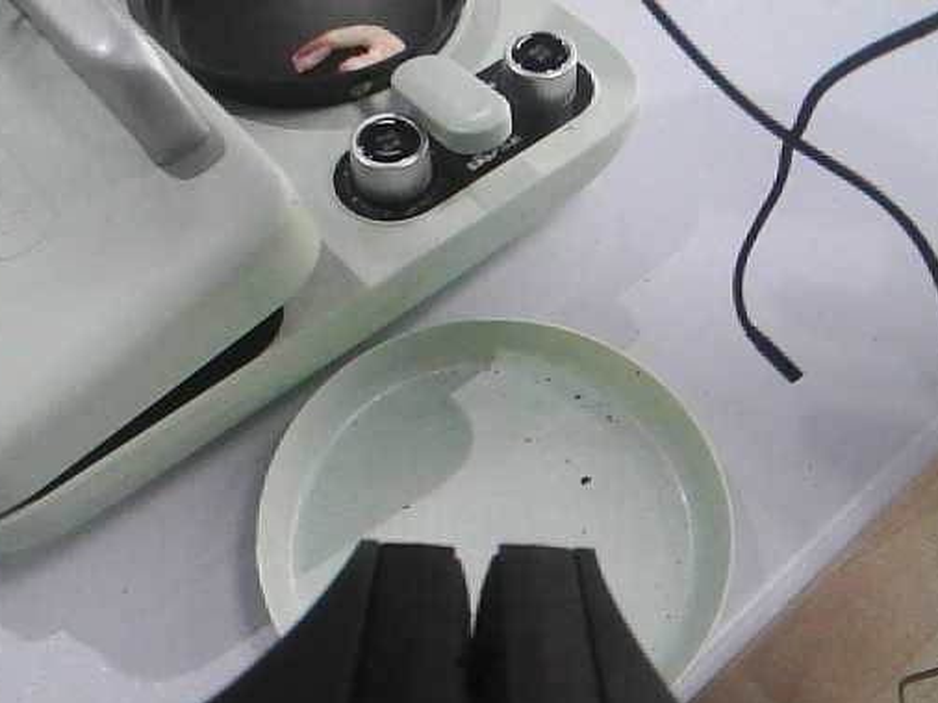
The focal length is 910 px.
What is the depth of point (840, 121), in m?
0.490
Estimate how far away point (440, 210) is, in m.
0.383
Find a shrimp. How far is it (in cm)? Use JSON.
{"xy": [371, 38], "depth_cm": 42.8}
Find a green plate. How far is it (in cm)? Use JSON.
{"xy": [473, 436], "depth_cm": 39.2}
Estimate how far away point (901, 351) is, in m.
0.416
